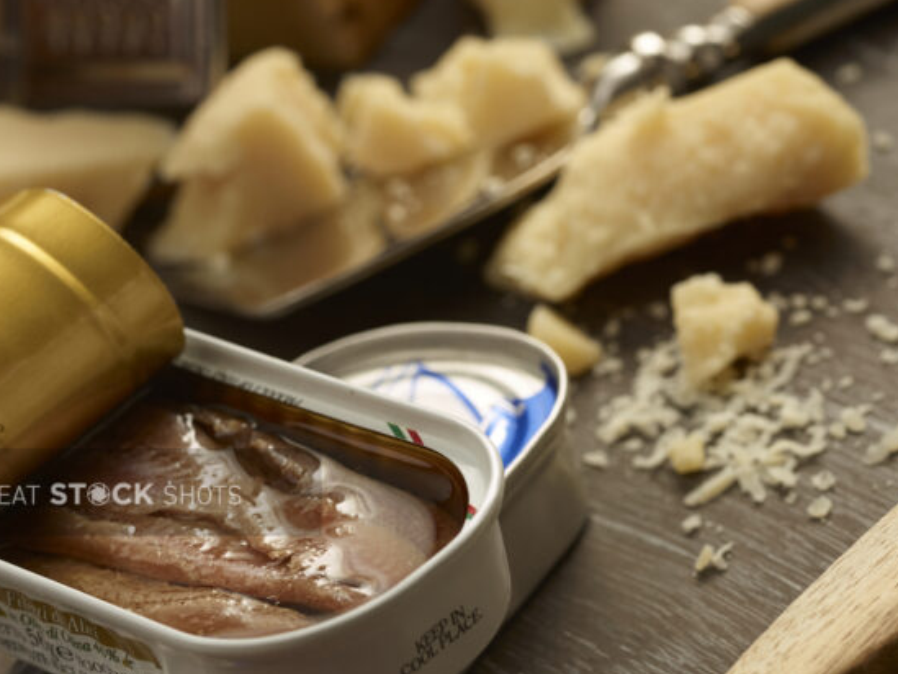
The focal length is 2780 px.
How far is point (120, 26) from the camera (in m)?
0.530
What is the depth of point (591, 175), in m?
0.460
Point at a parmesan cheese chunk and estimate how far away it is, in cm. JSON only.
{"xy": [684, 177], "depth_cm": 45.3}
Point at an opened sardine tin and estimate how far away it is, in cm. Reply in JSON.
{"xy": [121, 352], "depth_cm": 38.7}
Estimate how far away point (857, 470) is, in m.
0.407
